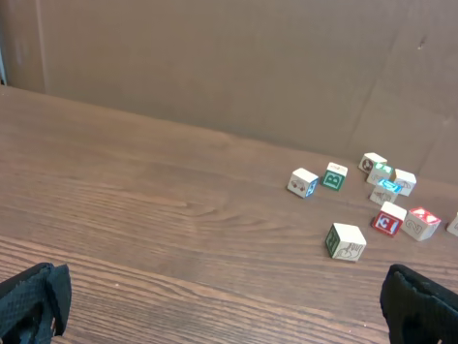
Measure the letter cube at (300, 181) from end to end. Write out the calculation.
True span ≈ 3.8 cm
Edges: (291, 177), (315, 189)
Apparent span = √((315 − 291)² + (189 − 177)²) = 27 px
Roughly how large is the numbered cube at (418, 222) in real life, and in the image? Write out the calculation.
True span ≈ 3.9 cm
Edges: (406, 215), (433, 232)
Apparent span = √((433 − 406)² + (232 − 215)²) = 32 px
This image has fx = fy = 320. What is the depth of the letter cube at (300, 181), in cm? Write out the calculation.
Distance = focal length × true span ÷ apparent span = 320 × 3.8 ÷ 27 = 45.0 cm
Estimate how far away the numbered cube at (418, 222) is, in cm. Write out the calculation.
Distance = focal length × true span ÷ apparent span = 320 × 3.9 ÷ 32 = 39.0 cm
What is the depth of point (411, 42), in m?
0.50
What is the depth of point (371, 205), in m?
0.47
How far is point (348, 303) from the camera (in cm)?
30.2
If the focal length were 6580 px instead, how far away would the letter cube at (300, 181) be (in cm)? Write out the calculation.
Distance = focal length × true span ÷ apparent span = 6580 × 3.8 ÷ 27 = 926.1 cm
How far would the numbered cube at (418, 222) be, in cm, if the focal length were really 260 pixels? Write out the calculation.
Distance = focal length × true span ÷ apparent span = 260 × 3.9 ÷ 32 = 31.7 cm
